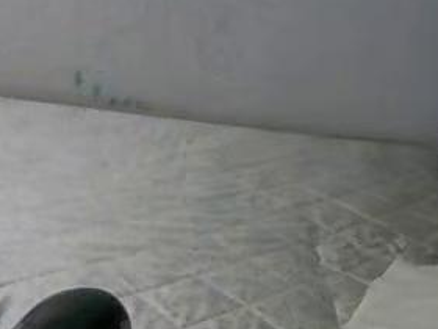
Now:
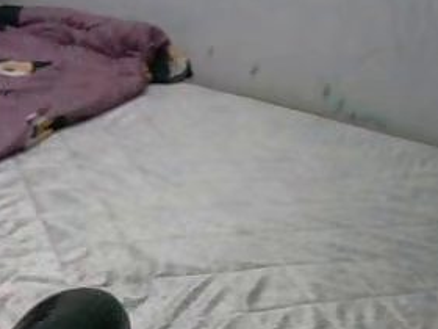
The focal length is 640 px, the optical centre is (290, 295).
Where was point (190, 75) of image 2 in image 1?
out of view
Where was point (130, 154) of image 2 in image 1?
out of view
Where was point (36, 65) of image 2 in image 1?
out of view
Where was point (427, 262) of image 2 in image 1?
[192, 245]
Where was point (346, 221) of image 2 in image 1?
[103, 217]
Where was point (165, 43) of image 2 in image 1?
out of view
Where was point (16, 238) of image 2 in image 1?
out of view
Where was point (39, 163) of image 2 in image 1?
out of view
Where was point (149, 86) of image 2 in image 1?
out of view
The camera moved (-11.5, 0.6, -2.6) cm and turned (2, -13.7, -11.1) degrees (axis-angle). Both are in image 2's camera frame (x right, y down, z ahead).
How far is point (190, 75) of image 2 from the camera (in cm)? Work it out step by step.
Same point in image 1: out of view, so can't triangulate
Estimated depth ≈ 158.9 cm
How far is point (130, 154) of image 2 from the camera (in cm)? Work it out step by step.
Same point in image 1: out of view, so can't triangulate
Estimated depth ≈ 114.6 cm
